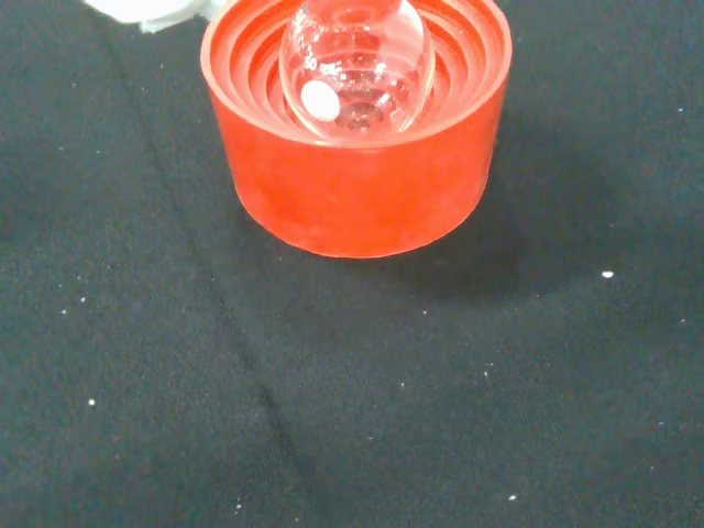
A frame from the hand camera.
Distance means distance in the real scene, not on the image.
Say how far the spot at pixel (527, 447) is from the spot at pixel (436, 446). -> 2.4 cm
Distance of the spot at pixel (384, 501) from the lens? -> 17.1 cm
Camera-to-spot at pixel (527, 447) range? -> 17.8 cm
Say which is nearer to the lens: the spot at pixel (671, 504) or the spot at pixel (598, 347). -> The spot at pixel (671, 504)
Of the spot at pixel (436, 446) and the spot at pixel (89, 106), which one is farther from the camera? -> The spot at pixel (89, 106)
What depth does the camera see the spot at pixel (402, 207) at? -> 20.2 cm
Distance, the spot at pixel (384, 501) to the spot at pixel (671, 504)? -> 7.1 cm
